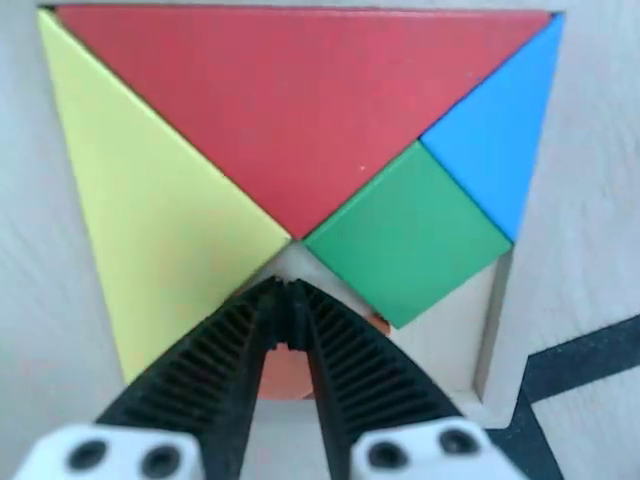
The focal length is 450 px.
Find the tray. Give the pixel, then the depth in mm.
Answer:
(495, 341), 127 mm

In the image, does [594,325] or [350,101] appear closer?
[350,101]

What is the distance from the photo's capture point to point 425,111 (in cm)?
9.6

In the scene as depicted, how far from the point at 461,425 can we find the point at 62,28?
0.10m

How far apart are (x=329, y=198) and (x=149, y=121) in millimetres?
42

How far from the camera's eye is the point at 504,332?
12.6 cm

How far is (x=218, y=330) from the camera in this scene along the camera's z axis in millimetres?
104

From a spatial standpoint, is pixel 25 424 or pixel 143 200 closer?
pixel 143 200

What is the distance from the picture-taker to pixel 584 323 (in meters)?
0.13

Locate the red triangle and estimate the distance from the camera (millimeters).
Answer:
(301, 90), 95 millimeters

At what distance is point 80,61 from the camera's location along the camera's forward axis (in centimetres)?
9.1

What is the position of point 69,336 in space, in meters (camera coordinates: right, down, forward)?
(-0.069, 0.029, 0.128)

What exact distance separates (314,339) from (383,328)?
3.0 centimetres

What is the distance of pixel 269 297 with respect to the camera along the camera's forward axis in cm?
11.3

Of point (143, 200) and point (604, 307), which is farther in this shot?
point (604, 307)

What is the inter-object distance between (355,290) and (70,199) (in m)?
0.07

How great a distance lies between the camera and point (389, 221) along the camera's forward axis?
105 millimetres

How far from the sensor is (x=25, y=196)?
0.11 m

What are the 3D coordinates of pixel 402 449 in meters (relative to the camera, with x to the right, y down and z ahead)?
(0.014, 0.035, 0.074)
